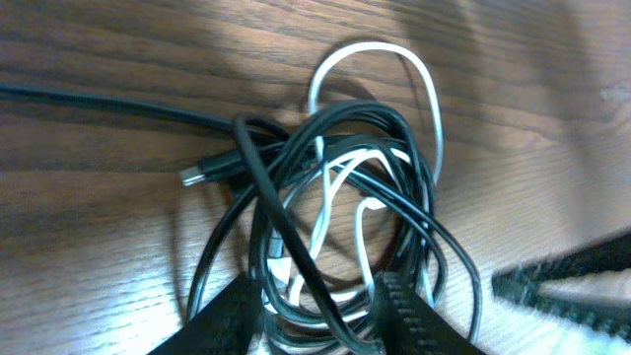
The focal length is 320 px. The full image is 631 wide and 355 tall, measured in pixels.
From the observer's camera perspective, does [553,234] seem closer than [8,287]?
No

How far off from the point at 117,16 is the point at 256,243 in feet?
0.308

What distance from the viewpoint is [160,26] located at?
11.5 centimetres

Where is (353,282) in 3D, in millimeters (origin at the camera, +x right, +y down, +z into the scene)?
(19, 55, 168)

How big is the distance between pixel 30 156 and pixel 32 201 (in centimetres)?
1.4

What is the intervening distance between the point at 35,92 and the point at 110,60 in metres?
0.023

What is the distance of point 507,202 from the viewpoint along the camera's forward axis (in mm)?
246

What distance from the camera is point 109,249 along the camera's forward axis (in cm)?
11.0

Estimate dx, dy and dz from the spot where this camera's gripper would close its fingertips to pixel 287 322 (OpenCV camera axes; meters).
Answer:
(-0.013, 0.031, 0.047)

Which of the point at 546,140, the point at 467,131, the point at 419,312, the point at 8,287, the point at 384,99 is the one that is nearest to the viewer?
the point at 419,312

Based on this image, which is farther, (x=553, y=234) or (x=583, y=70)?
(x=583, y=70)

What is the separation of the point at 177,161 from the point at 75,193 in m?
0.033

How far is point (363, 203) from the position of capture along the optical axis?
0.168 meters

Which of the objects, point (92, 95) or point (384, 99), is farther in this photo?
point (384, 99)

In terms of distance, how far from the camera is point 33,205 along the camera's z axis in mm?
98

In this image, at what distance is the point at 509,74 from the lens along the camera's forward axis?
240mm

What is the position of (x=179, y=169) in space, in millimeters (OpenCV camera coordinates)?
(-52, -3, 120)

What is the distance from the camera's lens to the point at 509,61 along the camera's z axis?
240 millimetres

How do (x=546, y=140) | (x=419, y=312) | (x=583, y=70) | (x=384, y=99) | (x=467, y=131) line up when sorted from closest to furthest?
(x=419, y=312) → (x=384, y=99) → (x=467, y=131) → (x=546, y=140) → (x=583, y=70)

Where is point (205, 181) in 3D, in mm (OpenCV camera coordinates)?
(-44, 2, 126)

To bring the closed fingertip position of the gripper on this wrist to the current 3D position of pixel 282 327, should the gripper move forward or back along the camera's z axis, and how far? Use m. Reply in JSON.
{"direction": "forward", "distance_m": 0.047}

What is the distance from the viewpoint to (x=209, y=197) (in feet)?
0.416

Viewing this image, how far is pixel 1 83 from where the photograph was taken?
0.305 ft

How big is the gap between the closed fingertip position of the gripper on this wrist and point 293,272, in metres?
0.048

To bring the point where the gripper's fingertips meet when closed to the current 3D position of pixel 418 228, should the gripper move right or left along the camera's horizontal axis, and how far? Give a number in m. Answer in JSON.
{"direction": "right", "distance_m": 0.055}

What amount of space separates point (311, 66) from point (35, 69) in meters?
0.100

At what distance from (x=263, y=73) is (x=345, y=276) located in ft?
0.350
